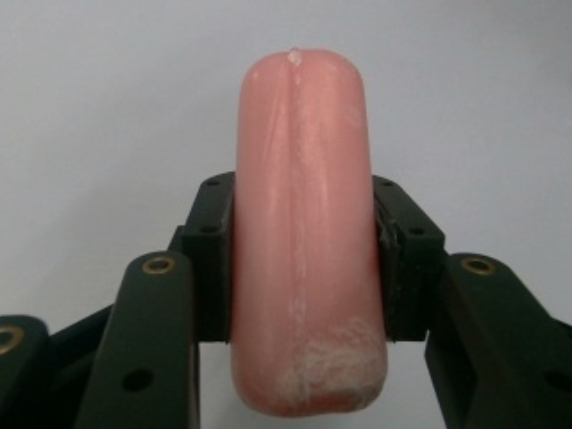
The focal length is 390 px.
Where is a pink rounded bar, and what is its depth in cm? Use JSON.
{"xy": [310, 351], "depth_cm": 7.5}
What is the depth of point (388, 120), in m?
0.20
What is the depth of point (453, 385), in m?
0.07
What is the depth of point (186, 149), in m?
0.18
